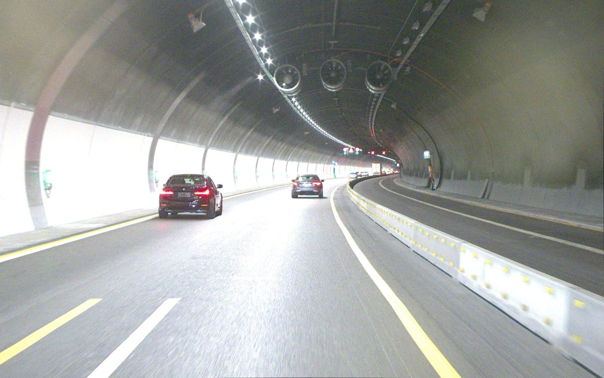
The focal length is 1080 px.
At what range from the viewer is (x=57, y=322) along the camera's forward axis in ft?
34.8

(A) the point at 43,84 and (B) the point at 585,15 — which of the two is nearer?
(A) the point at 43,84

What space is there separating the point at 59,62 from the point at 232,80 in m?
27.6

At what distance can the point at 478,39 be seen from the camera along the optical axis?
1666 inches

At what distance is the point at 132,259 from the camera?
1871cm

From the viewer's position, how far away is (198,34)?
37907 millimetres

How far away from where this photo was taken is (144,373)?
8.12 meters

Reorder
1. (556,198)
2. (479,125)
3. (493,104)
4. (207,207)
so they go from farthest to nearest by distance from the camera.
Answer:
(479,125), (493,104), (556,198), (207,207)

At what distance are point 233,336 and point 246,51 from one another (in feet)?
129

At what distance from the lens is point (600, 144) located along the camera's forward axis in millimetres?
36623

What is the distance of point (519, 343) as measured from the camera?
9592 millimetres

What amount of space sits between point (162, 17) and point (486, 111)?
27893mm

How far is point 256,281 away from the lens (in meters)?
15.2

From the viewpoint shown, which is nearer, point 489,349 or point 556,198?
point 489,349

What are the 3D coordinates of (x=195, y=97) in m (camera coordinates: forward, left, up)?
(49.56, 4.80, 4.00)

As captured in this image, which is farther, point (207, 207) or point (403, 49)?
point (403, 49)

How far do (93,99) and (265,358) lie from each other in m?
24.3

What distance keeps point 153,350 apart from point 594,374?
11.8 feet

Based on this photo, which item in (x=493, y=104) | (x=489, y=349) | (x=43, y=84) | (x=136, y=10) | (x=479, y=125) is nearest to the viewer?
(x=489, y=349)

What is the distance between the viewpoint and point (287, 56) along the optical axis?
56.8 m

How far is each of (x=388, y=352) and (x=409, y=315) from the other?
7.79 feet

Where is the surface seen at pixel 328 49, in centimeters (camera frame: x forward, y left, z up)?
(5790, -155, 724)

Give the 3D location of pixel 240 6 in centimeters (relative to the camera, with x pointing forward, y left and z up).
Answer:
(3678, 205, 604)
